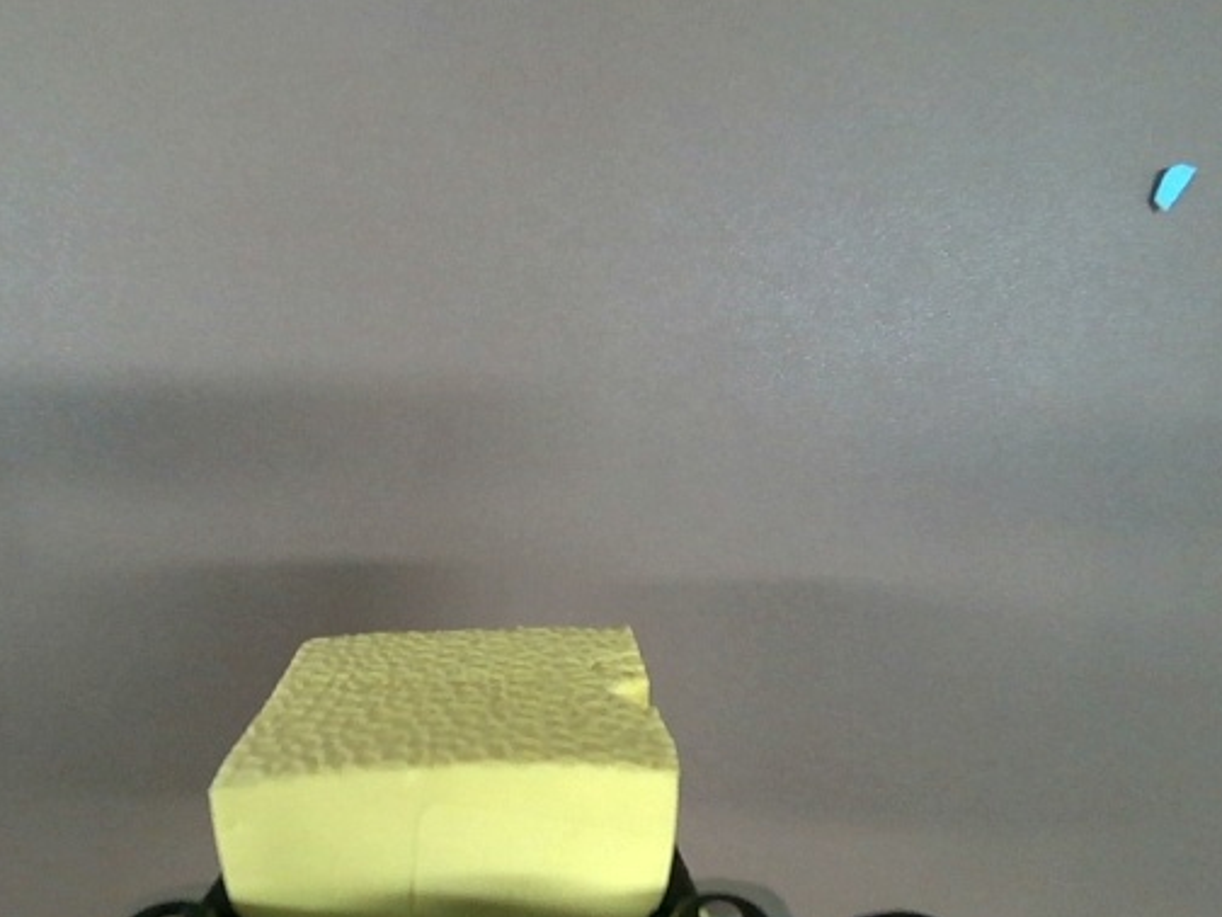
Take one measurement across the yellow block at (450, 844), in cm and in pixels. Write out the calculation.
Real size ≈ 5.7 cm
Opposite edges: (217, 844), (672, 844)
Size in the image = 672 − 217 = 455 px
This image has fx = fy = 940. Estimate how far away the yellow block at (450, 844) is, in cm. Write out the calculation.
Distance from the camera = focal length × real size / size in the image = 940 × 5.7 / 455 = 11.8 cm
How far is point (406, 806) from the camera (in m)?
0.11
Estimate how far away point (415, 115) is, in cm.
25.7
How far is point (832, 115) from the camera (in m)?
0.26
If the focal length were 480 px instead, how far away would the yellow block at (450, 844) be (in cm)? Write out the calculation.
Distance from the camera = focal length × real size / size in the image = 480 × 5.7 / 455 = 6.0 cm
